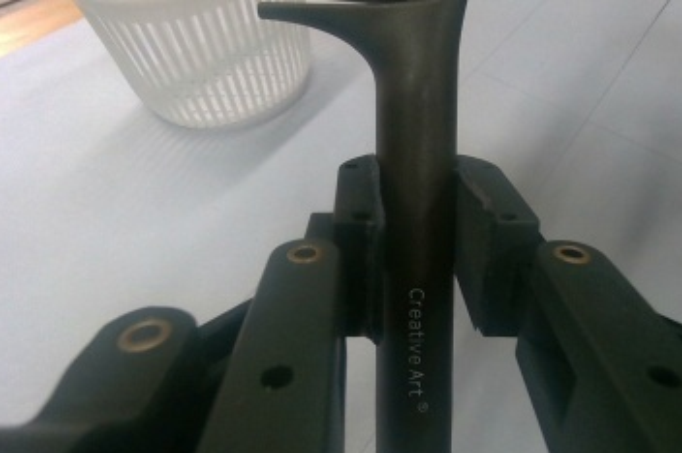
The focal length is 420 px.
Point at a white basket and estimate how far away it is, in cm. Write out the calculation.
Location: (214, 62)
Edges: (117, 63), (309, 63)
Size in the image = 309 − 117 = 192 px
Real size ≈ 11.7 cm
Distance from the camera = focal length × real size / size in the image = 420 × 11.7 / 192 = 25.6 cm
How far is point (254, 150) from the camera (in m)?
0.276
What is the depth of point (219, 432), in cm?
4.7
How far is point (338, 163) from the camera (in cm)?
27.1
